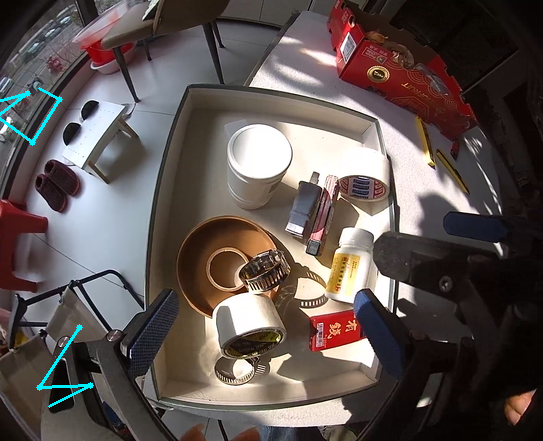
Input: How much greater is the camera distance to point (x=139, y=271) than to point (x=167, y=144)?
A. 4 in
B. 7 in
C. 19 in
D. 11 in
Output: C
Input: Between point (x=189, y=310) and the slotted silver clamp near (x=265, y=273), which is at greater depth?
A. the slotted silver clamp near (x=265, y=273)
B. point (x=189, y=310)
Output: B
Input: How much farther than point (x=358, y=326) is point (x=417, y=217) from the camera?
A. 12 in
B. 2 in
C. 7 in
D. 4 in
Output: B
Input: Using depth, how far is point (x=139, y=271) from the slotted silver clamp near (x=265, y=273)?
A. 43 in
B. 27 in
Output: B
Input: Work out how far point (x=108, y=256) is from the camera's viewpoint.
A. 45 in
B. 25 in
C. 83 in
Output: B
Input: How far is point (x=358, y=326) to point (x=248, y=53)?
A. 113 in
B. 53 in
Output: B
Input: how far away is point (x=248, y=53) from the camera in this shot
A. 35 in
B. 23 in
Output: A
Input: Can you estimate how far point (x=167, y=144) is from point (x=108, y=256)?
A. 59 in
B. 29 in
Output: B
